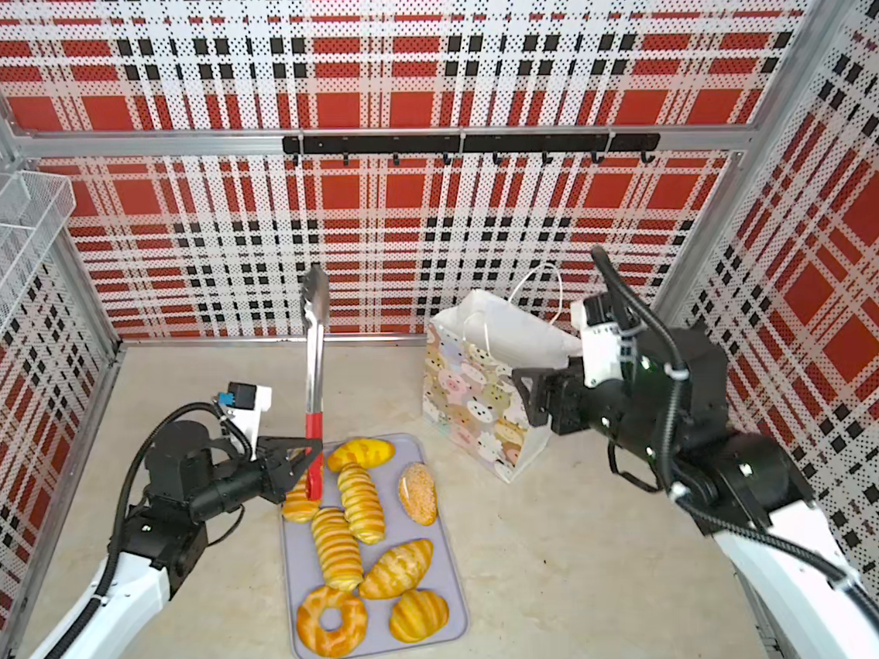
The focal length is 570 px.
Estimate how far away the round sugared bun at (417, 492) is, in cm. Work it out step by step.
Actual span ~ 10.3 cm
Edges: (417, 461), (417, 523)
Span in pixels = 523 - 461 = 62 px
Depth = focal length * actual span / span in pixels = 570 * 10.3 / 62 = 94.7 cm
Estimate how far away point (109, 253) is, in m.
1.097
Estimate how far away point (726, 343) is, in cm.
102.3
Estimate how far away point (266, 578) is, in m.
0.904
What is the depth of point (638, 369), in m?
0.495
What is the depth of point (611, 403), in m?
0.557
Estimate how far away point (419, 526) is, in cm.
94.2
